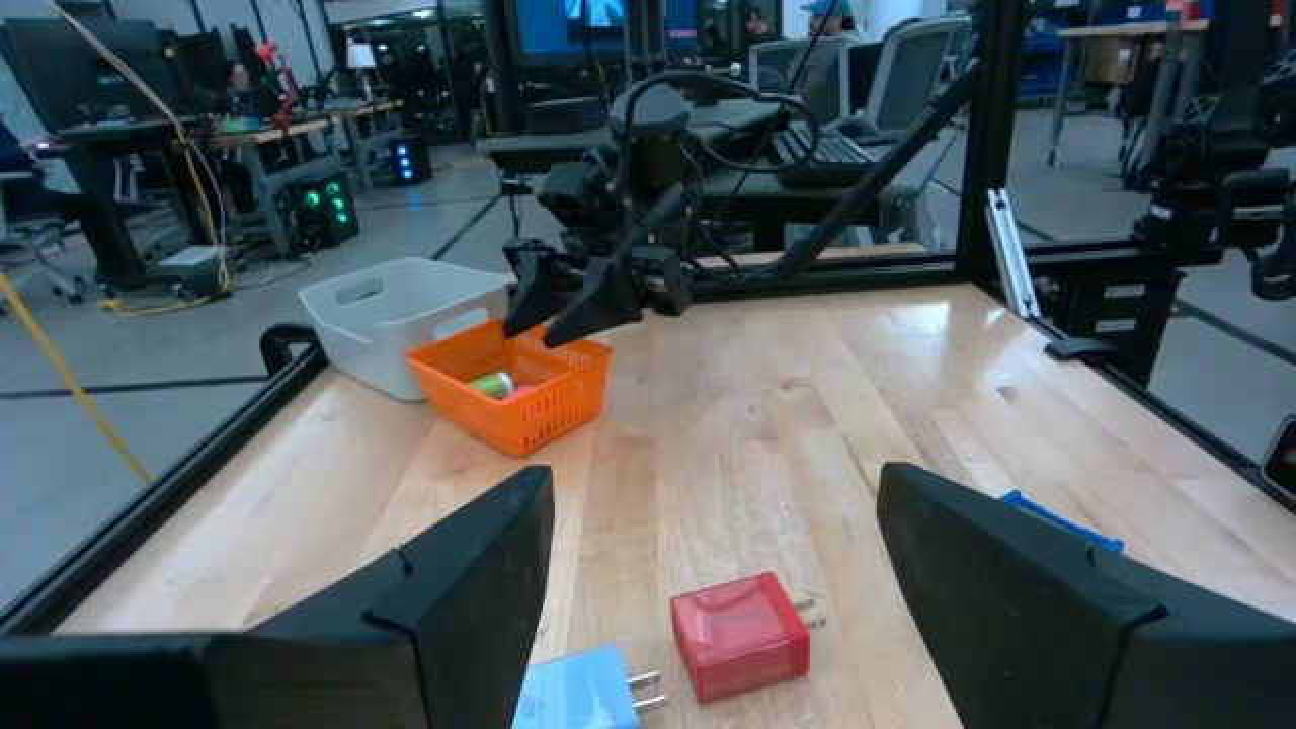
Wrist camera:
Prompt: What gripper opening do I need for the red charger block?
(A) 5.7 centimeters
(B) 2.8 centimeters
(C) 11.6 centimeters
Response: A

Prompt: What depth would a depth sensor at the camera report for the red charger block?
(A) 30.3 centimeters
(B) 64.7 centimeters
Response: A

